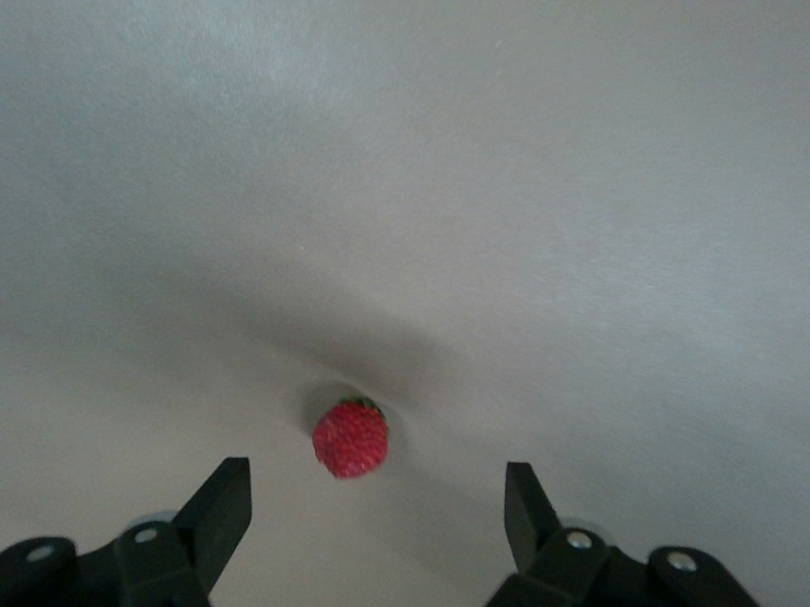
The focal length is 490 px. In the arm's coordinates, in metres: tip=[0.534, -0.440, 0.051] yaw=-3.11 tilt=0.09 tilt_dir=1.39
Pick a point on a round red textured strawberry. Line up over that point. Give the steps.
Round red textured strawberry: at (349, 436)
Where the gripper would land: (384, 449)
Offset right in the image ~ -0.013 m
Offset up in the image ~ 0.007 m
Image right, in the arm's axes = (cos(yaw), sin(yaw)) = (cos(-3.11), sin(-3.11)) = (-1.000, -0.032)
Image up, in the arm's axes = (-sin(yaw), cos(yaw)) = (0.032, -1.000)
Move = offset right * image right + offset up * image up = -0.013 * (-1.000, -0.032) + 0.007 * (0.032, -1.000) = (0.013, -0.007) m
Goal = tip + move = (0.534, -0.440) + (0.013, -0.007) = (0.547, -0.447) m
Length of the move = sqrt(0.013**2 + (-0.007)**2) = 0.015 m
Lined up before moving (within 0.02 m)? 0.015 < 0.02, so yes
